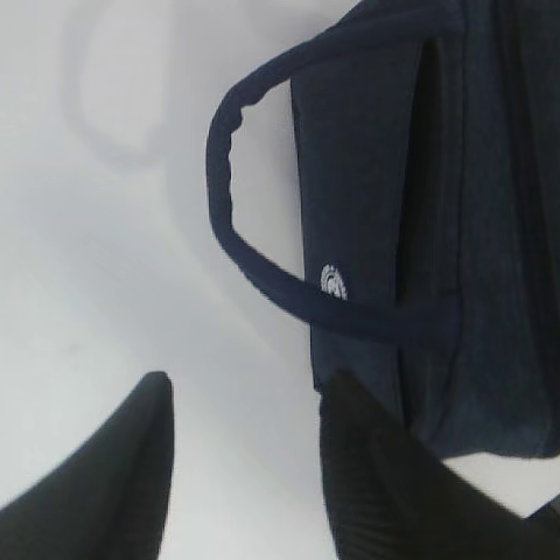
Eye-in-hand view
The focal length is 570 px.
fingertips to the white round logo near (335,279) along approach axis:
17.7 cm
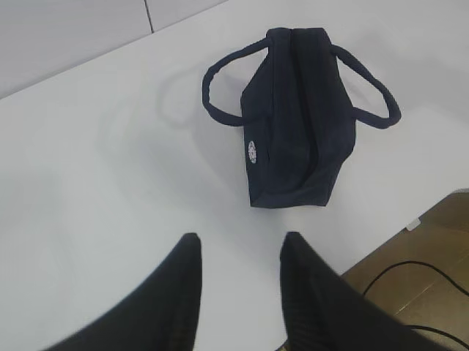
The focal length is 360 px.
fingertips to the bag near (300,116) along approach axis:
31.6 cm
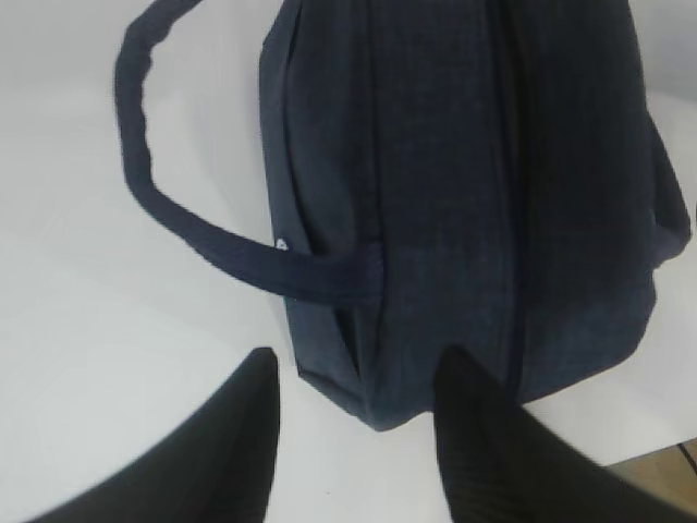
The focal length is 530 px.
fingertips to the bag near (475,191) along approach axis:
8.3 cm
